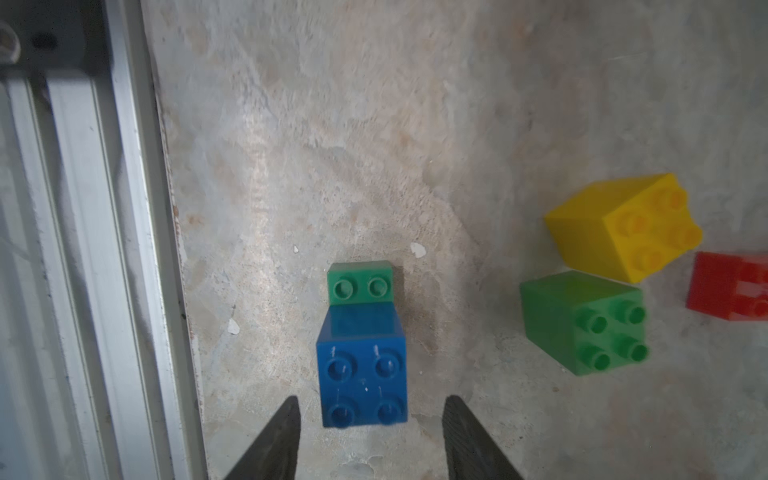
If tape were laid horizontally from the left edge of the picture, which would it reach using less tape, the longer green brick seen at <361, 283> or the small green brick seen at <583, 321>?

The longer green brick

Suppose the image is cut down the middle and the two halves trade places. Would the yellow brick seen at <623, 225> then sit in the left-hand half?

Yes

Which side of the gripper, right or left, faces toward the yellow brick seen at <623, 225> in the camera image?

Right

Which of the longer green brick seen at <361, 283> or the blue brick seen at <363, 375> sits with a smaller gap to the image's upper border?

The longer green brick

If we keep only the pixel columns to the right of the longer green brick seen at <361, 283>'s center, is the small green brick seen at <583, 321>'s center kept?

Yes

